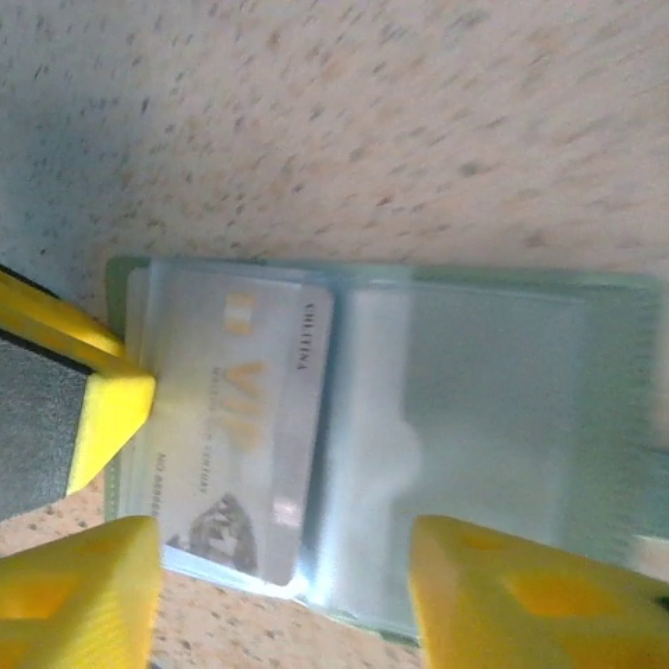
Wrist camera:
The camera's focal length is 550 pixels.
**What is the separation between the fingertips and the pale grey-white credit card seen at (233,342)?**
about 0.077 m

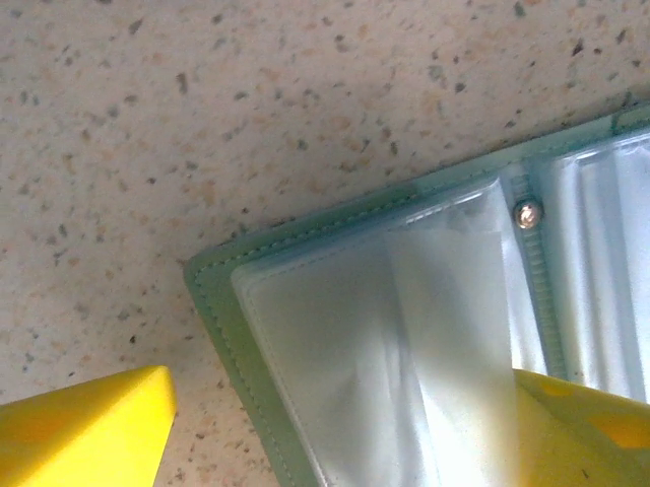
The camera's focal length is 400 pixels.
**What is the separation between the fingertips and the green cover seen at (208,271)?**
about 0.041 m

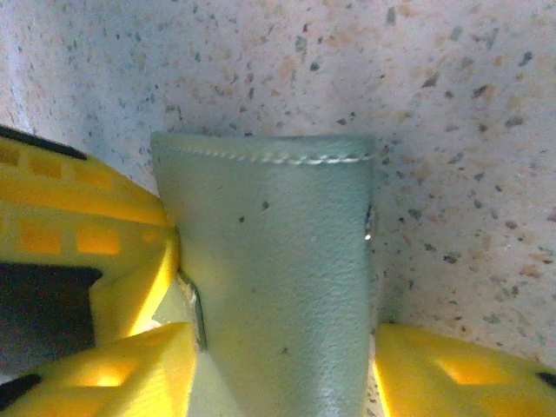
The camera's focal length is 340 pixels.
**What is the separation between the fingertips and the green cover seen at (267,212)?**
about 0.042 m

